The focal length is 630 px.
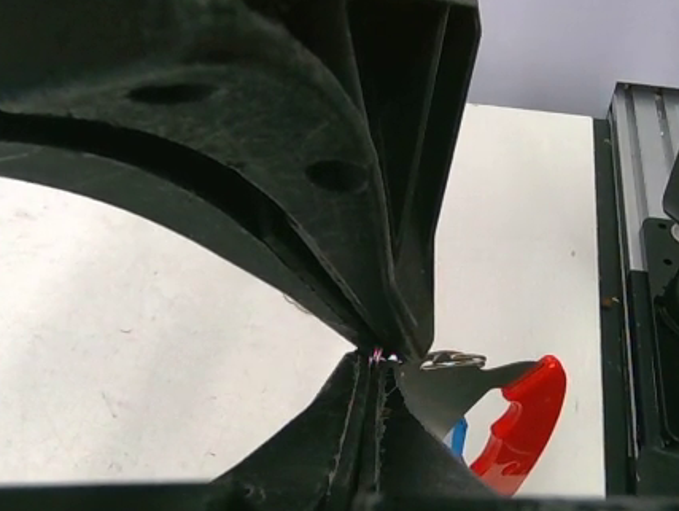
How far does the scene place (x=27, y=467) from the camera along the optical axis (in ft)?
1.18

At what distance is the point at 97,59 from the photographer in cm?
4.7

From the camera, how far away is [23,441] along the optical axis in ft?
1.22

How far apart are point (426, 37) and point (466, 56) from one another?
22 mm

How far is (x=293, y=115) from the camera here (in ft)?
0.21

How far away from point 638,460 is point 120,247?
389 mm

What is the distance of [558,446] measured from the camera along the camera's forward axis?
346 millimetres

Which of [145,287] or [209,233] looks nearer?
[209,233]

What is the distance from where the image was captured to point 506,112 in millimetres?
599

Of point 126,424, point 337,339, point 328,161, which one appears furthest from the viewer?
point 337,339

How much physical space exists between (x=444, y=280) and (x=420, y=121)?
1.115 feet

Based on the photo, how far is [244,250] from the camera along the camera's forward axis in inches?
4.27

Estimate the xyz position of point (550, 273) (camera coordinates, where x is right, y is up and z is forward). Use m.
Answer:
(0.154, -0.013, 0.445)

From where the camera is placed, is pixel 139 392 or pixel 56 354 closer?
pixel 139 392

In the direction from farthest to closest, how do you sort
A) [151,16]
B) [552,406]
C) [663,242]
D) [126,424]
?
[663,242] → [126,424] → [552,406] → [151,16]

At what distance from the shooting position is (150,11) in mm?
44

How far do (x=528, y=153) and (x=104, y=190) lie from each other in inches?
20.09

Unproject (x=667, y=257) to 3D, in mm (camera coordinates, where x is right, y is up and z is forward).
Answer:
(239, -1, 438)

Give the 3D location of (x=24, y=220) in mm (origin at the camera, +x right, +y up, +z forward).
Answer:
(-248, 27, 518)

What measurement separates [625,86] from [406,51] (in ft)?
1.94

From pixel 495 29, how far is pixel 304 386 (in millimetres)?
413

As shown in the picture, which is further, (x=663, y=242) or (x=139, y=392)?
(x=663, y=242)

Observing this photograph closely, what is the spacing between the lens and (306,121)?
0.07 m
